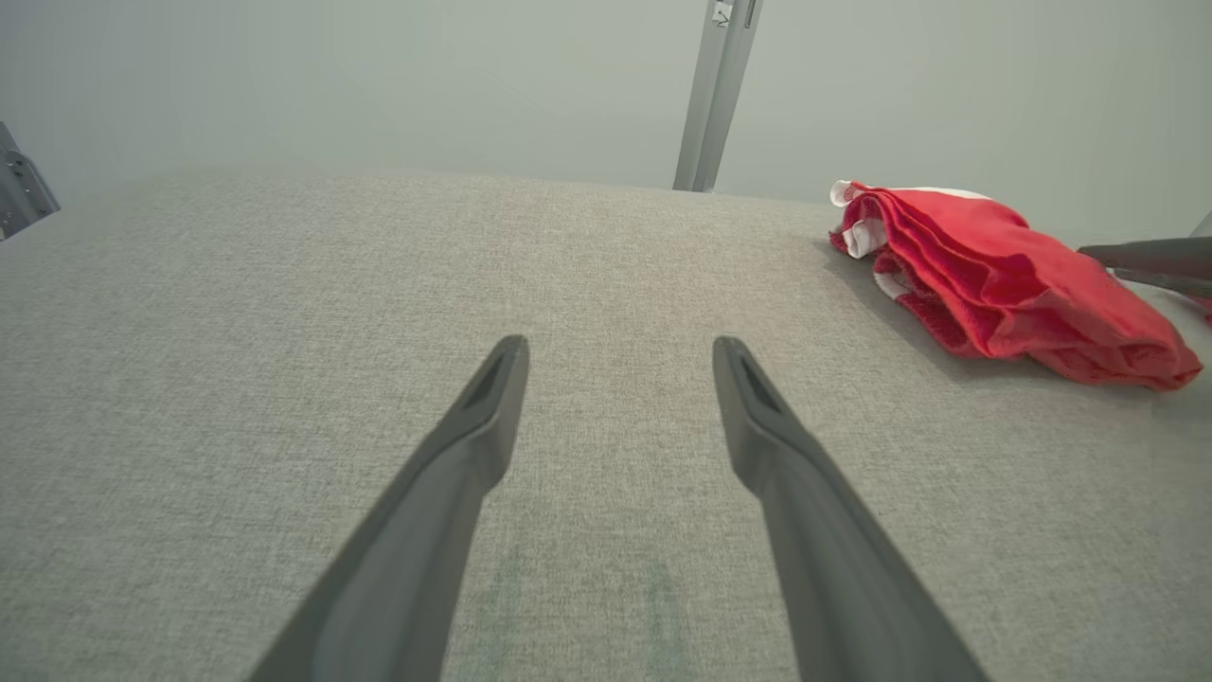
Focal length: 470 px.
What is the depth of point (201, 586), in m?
0.13
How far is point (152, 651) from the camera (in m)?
0.12
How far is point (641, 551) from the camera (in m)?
0.15
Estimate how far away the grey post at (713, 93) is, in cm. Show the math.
True span ≈ 6.6 cm
Opposite edges: (691, 89), (738, 98)
Apparent span = sqrt((738 - 691)^2 + (98 - 89)^2) = 48 px
Distance from the camera = focal length * true span / apparent span = 470 * 6.6 / 48 = 64.6 cm
